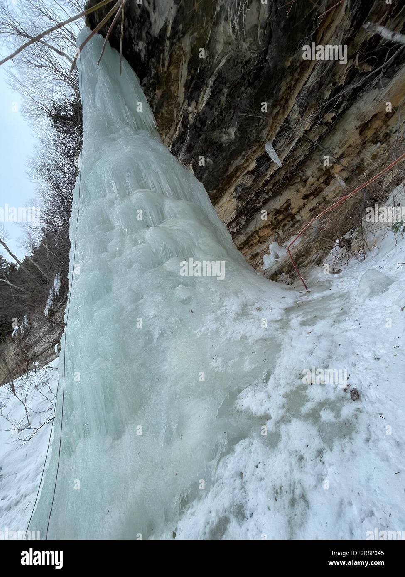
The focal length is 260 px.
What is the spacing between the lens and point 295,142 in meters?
3.48

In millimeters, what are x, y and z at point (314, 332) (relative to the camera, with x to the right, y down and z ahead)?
(738, 288, 1728)

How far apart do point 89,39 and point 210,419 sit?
13.5 feet

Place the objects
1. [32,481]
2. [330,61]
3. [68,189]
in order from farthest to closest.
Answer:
[68,189] > [32,481] > [330,61]

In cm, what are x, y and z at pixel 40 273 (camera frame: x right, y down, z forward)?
(-611, -57, 988)

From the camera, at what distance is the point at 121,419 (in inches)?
68.5

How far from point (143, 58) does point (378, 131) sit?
2990mm

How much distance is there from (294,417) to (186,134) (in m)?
3.70

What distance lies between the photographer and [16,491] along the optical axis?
3451 millimetres

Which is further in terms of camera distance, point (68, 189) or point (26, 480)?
point (68, 189)

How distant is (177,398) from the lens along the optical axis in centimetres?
171

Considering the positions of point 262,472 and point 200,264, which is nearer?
point 262,472

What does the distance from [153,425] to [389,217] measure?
269 centimetres

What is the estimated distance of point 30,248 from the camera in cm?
1041

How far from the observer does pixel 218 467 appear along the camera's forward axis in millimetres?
1420

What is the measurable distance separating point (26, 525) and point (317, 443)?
3466 mm

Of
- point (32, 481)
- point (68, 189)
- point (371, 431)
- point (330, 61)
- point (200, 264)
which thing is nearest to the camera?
point (371, 431)

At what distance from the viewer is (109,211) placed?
2607mm

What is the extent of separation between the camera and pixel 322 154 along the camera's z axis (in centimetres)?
354

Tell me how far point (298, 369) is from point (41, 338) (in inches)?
319

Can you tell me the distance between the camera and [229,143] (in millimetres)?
3672

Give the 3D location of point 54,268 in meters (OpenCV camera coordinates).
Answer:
(-5.16, -0.69, 9.15)

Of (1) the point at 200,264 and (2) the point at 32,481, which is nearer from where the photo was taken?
(1) the point at 200,264
